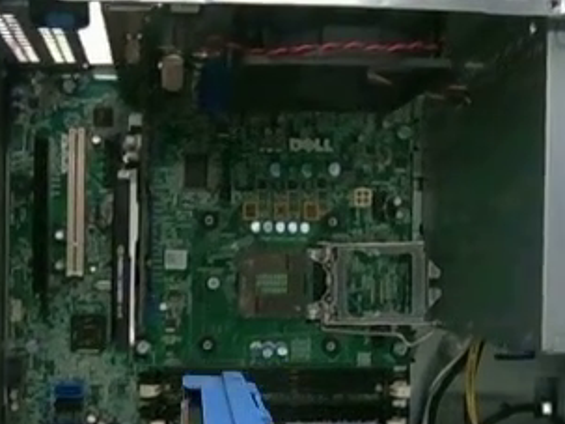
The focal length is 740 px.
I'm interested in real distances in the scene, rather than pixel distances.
pixel (263, 88) ↔ pixel (219, 12) distance: 2.3 inches.
pixel (185, 174) ↔ pixel (556, 38) distance: 8.3 inches.
pixel (429, 129) ↔ pixel (493, 393) distance: 6.7 inches.
